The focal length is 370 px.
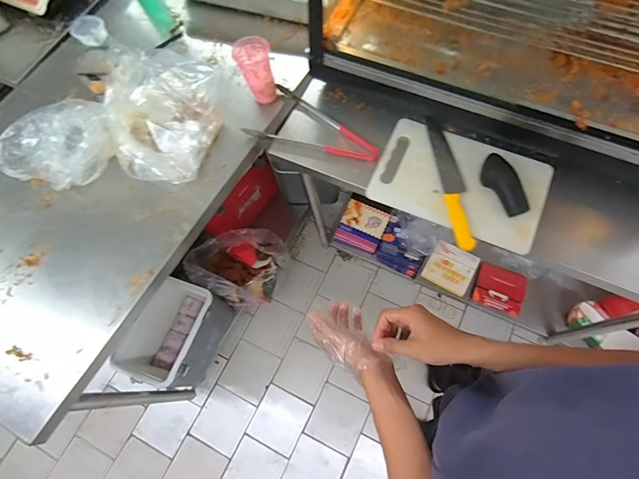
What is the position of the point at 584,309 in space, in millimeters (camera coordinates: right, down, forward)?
(950, 251, 1232)

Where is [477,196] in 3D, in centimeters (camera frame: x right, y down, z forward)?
(34.8, -9.5, 77.4)

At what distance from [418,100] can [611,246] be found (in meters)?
0.515

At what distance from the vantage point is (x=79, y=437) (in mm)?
1600

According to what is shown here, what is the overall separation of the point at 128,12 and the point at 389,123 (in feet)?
3.078

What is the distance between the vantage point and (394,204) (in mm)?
819

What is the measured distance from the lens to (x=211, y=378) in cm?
158.5

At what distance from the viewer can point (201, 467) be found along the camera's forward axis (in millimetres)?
1490

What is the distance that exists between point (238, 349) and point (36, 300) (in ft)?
2.920

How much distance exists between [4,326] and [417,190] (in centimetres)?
94.1

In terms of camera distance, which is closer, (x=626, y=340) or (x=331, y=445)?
(x=626, y=340)

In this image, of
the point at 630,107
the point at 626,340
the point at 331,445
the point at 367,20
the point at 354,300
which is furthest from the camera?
the point at 354,300

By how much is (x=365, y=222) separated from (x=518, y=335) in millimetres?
792

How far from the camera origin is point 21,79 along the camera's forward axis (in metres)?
1.142

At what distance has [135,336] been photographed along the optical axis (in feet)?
4.439

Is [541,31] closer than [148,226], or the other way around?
[541,31]

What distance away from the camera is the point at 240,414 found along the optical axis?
1.537 m

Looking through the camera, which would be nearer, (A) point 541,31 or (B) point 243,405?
(A) point 541,31

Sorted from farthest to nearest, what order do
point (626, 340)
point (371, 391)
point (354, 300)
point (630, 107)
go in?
point (354, 300)
point (626, 340)
point (630, 107)
point (371, 391)

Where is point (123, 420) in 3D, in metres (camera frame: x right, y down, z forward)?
(-0.807, 0.754, 1.593)

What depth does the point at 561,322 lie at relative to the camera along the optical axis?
4.311ft

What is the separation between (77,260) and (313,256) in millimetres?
1038

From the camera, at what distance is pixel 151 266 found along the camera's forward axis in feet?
2.796
